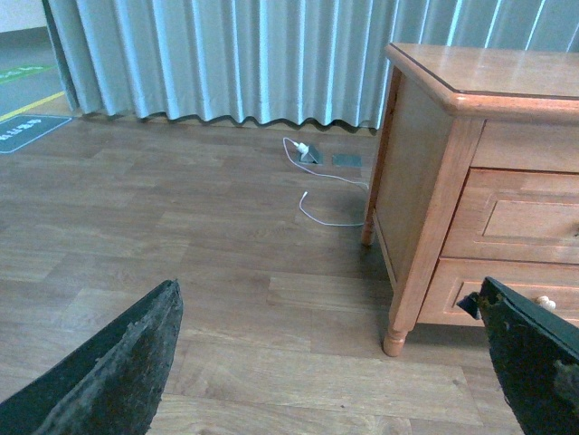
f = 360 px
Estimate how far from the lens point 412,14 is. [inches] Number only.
60.0
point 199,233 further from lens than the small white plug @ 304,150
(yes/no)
no
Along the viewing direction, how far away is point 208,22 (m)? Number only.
1.582
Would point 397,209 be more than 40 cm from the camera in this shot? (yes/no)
yes
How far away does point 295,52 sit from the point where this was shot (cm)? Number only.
163.0
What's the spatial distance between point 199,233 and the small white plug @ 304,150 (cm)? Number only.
66.1
